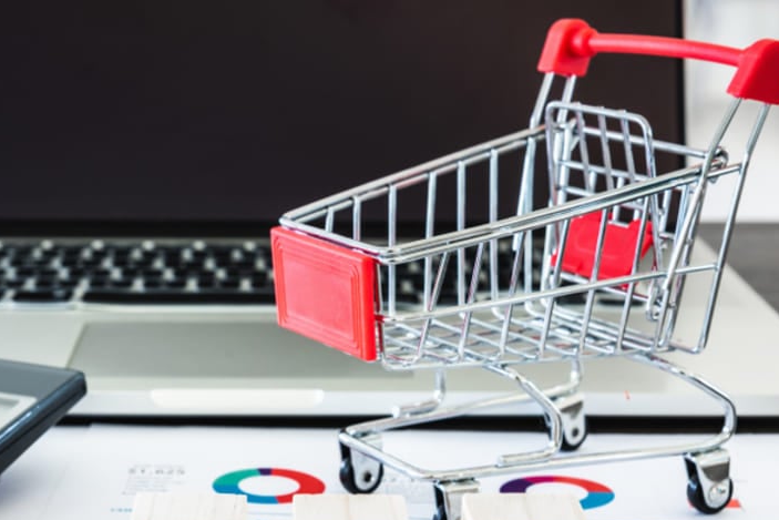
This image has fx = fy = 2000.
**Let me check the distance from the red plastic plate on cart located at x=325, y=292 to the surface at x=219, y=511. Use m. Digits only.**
0.07

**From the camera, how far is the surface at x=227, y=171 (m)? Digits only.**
0.76

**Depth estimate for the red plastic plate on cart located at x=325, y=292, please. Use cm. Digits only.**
50

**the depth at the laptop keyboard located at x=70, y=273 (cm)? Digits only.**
69

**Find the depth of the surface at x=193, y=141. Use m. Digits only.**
0.76

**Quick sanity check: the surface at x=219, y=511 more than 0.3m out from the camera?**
yes

